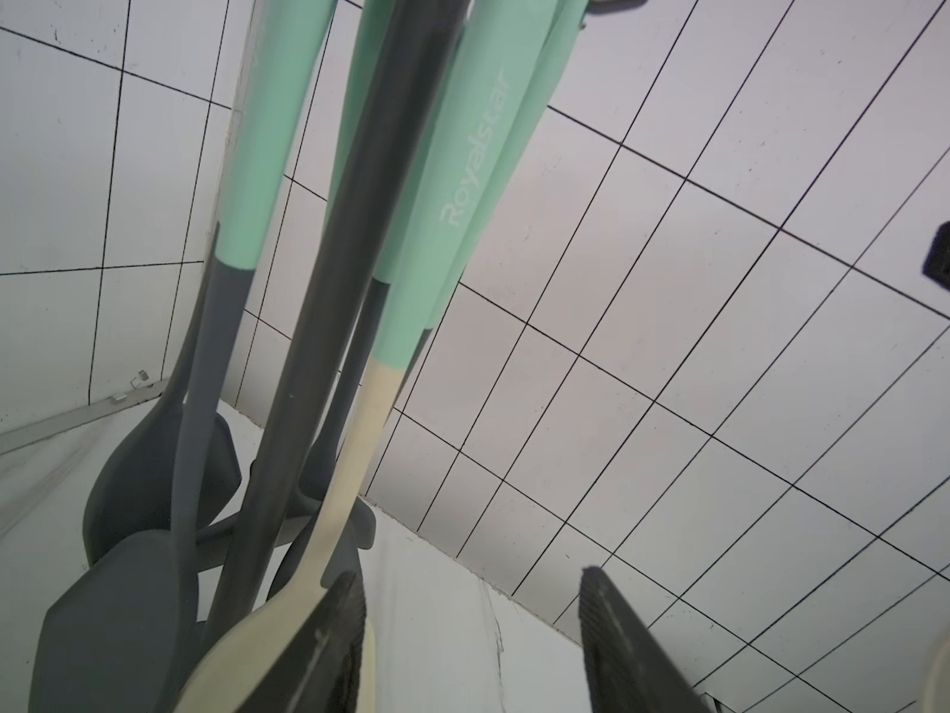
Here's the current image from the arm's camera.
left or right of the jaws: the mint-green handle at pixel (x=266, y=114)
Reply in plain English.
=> Hmm, left.
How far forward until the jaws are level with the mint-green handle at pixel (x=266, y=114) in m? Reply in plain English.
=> About 0.047 metres, forward only.
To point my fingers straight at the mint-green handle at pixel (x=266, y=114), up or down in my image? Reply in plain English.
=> Shift up.
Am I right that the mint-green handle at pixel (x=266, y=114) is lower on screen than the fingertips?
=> No.
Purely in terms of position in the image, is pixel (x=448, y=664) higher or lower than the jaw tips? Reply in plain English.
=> In the image, pixel (x=448, y=664) appears lower than the jaw tips.
